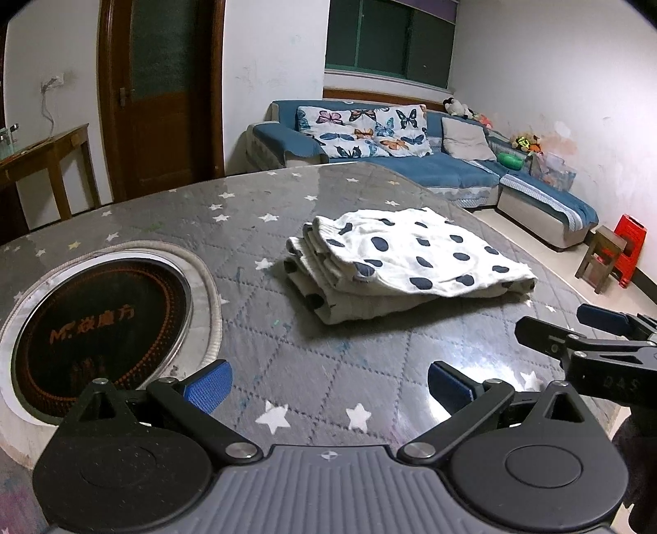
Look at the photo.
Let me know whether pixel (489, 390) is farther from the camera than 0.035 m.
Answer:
Yep.
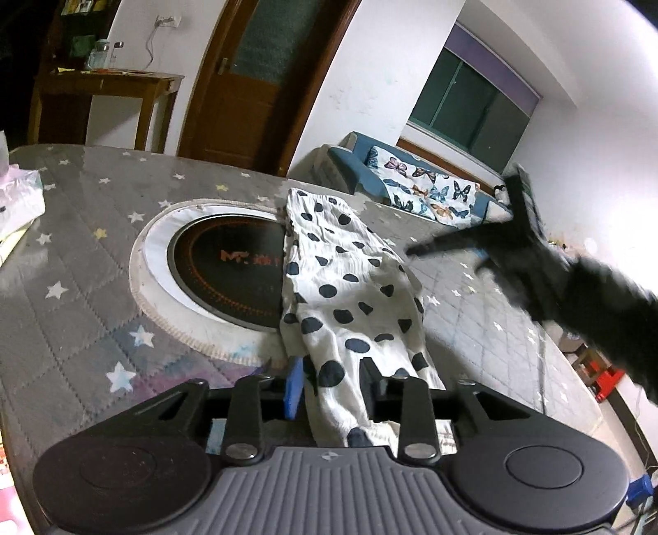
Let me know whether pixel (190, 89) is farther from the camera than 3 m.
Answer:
Nope.
